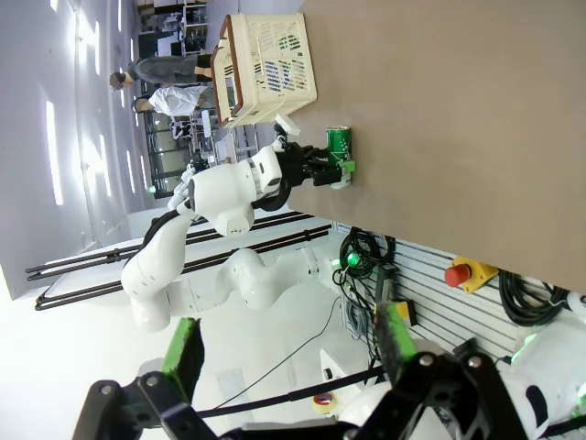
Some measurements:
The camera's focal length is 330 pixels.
What depth would a depth sensor at the camera report for the basket at pixel column 271, row 65?
Answer: 75cm
the can at pixel column 341, row 145 further from lens than pixel column 375, row 38
Answer: Yes
Of pixel column 330, row 315 and pixel column 40, row 306, is the latter farther from the camera?
Answer: No
How far away from the viewer does pixel column 128, row 338 sit?
Answer: 165cm
Checking: how far is pixel column 261, row 323 from my camera right now?
Answer: 197cm
Which lies at the greater depth: pixel column 84, row 326 or pixel column 267, row 341?
Answer: Pixel column 267, row 341
